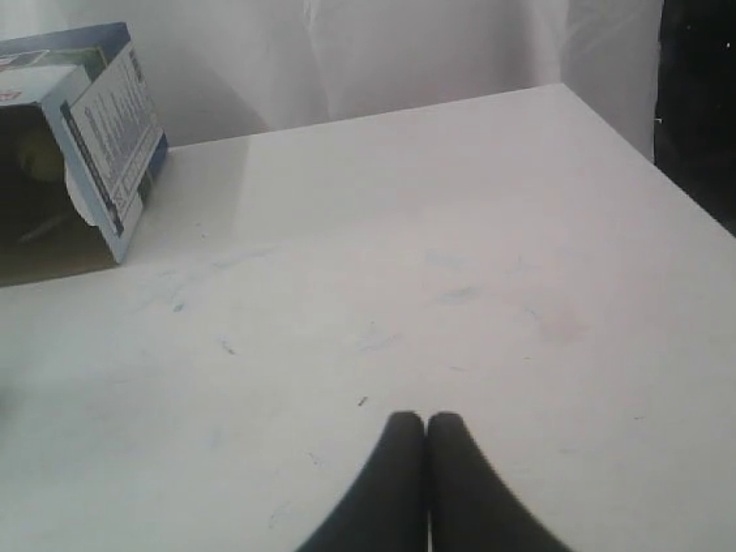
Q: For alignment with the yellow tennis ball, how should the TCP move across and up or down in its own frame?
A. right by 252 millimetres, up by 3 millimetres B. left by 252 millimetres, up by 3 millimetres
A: B. left by 252 millimetres, up by 3 millimetres
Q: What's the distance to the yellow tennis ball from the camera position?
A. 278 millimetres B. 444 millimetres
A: B. 444 millimetres
